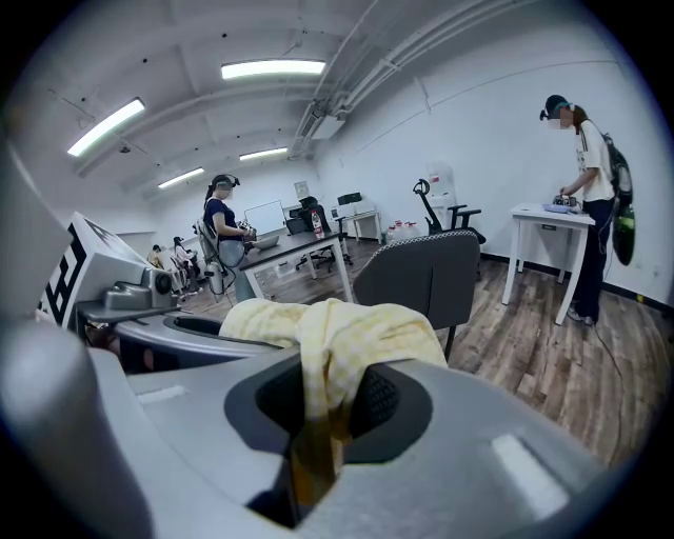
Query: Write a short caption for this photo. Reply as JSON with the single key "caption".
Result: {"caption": "A wide-angle gripper view of a white room with a wood-look floor, where people wearing headgear stand by tables"}
Query: Given the point at [272, 274] and the point at [205, 281], return the one farther from the camera. Tell me briefly.
Result: The point at [205, 281], by depth.
Query: Find the distance between the point at [305, 153] and the camera. Tell me briefly.
Result: 4.49 metres.
Query: Are the camera and the chair at [423, 273] more than 0.7 metres apart? Write 1 for yes and 0 for no.
Result: 0
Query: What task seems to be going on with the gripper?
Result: The gripper seems to be handling a pale yellow and white checkered cloth.
Query: Please report the distance between the lens and the point at [338, 147]. Tell me briefly.
Result: Depth: 3.53 metres.
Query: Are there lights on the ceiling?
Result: Yes, there are.
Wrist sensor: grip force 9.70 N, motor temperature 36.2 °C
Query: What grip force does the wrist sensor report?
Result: The wrist sensor reports a grip force of 9.70 N.
